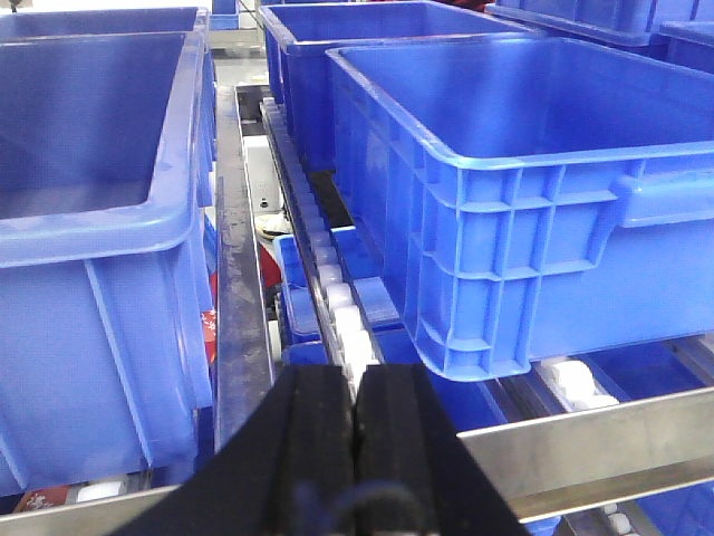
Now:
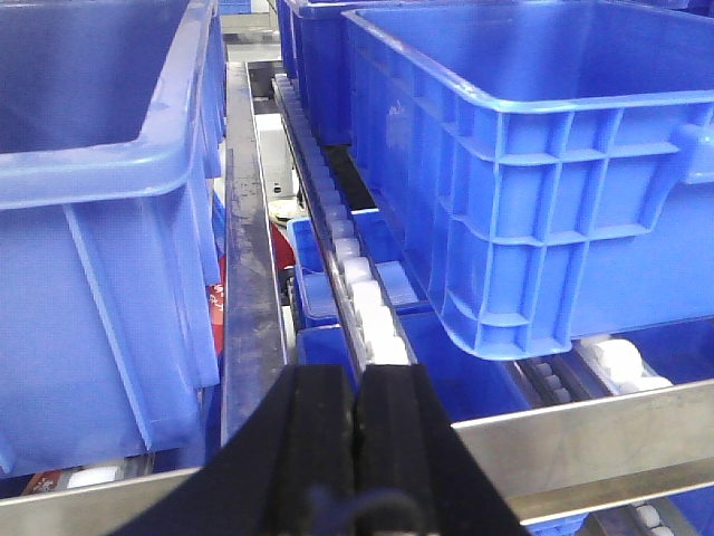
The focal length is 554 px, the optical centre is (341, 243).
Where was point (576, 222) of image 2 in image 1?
[530, 259]
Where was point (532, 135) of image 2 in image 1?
[489, 186]
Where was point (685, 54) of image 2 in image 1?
[641, 94]
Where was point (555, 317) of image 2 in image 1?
[514, 342]
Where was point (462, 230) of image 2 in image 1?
[431, 265]
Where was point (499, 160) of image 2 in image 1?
[460, 207]
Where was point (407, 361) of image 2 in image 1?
hidden
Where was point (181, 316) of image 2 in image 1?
[180, 348]
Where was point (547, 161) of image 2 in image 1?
[501, 209]
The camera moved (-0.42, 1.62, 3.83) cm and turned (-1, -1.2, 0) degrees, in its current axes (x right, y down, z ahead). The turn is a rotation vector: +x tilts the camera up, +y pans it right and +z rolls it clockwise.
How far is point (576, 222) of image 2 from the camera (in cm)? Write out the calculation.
Same point in image 1: (530, 259)
Lens distortion: small
Corrected for the turn = (530, 259) rotated by (1, 1.2, 0) degrees = (543, 249)
Shift in x = 543 - 576 = -33 px
Pixels from centre = 543 - 341 = 202 px
Depth = (focal length * move right - pixels from centre * move ahead) / shift = (554 * (-0.42) - 202 * 3.83) / (-33) = (-232.68 - 773.66) / (-33) = -1006.34 / (-33) = 30.5 cm
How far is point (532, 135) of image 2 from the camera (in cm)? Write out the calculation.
Same point in image 1: (489, 186)
Lens distortion: small
Corrected for the turn = (489, 186) rotated by (1, 1.2, 0) degrees = (502, 176)
Shift in y = 176 - 135 = 41 px
Pixels from centre = 176 - 243 = -67 px
Depth = (focal length * move down - pixels from centre * move ahead) / shift = (554 * 1.62 - (-67) * 3.83) / 41 = (897.48 - (-256.61)) / 41 = 1154.09 / 41 = 28.1 cm
